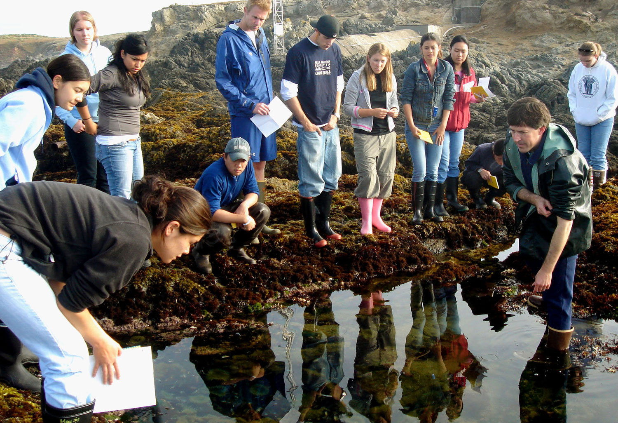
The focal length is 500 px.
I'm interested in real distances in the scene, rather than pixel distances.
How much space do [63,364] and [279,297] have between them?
8.76ft

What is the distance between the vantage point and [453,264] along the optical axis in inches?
217

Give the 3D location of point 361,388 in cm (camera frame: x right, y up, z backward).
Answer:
(34, -117, -333)

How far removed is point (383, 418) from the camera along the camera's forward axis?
10.0 feet

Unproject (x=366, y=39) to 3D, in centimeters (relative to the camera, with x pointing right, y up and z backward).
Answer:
(313, 945, -2772)

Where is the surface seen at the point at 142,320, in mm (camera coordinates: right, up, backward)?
(-1420, -929, -4301)

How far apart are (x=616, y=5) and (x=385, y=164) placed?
1132 inches

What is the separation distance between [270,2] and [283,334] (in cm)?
348

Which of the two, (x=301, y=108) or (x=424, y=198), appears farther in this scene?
(x=424, y=198)

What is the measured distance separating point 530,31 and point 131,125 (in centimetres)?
2924

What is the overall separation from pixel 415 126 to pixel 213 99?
1015 centimetres

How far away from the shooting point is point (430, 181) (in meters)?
6.12

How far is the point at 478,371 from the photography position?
3545 mm

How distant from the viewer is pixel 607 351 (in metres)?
3.82

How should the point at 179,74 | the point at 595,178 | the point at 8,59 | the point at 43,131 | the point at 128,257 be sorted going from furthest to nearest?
the point at 8,59 > the point at 179,74 > the point at 595,178 > the point at 43,131 > the point at 128,257

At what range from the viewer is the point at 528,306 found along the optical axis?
15.2 ft

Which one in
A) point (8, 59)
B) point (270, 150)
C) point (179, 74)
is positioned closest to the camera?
point (270, 150)

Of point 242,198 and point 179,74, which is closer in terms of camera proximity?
point 242,198

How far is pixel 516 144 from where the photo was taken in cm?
359

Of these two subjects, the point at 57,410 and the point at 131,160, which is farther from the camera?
the point at 131,160

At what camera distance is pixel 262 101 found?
5.57m

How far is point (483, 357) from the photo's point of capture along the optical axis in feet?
12.3

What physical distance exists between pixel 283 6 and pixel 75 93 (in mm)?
43912
